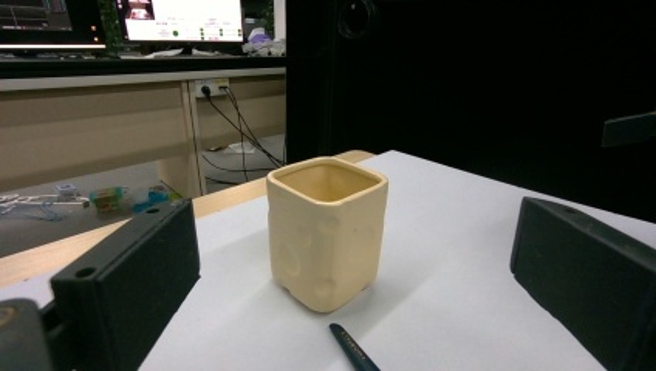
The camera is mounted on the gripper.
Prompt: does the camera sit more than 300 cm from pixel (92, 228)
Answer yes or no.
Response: No

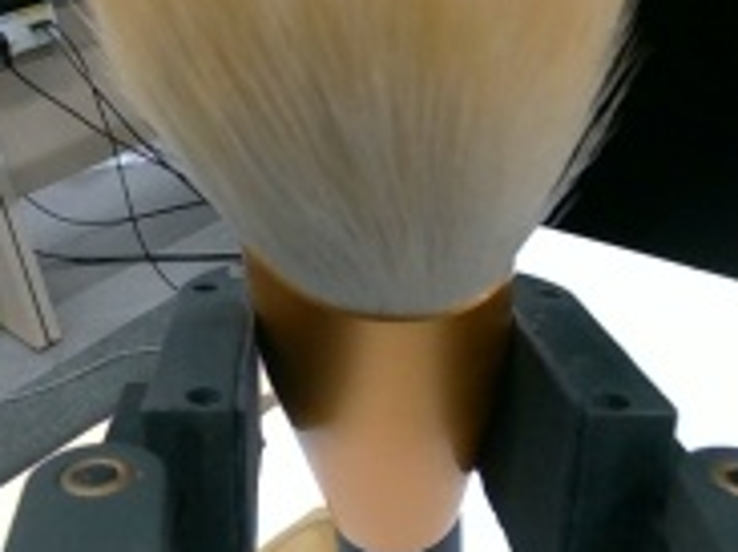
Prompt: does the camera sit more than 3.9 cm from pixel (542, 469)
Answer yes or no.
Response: Yes

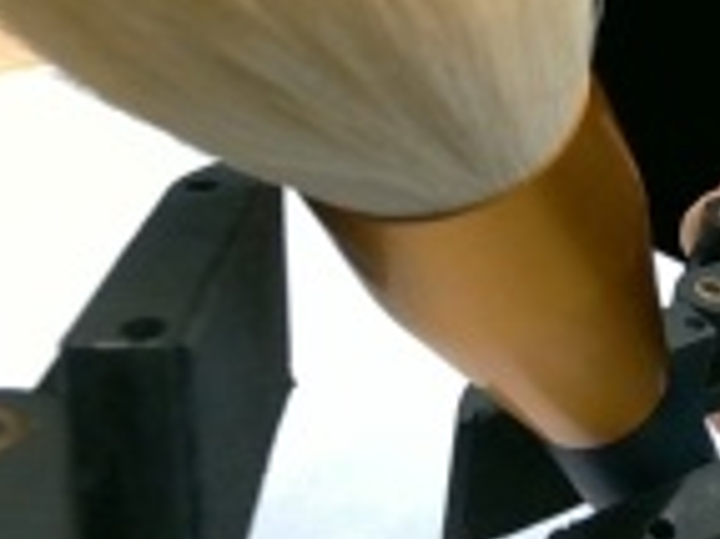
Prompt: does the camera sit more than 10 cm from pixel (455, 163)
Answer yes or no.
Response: No

